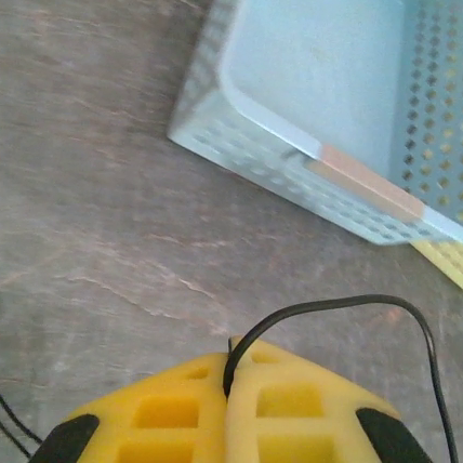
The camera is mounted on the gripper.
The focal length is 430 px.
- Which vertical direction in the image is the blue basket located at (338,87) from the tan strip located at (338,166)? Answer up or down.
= up
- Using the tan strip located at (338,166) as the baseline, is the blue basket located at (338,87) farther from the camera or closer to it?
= farther
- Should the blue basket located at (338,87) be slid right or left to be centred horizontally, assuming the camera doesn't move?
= left
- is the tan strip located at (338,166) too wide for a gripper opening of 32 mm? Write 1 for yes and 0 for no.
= 0
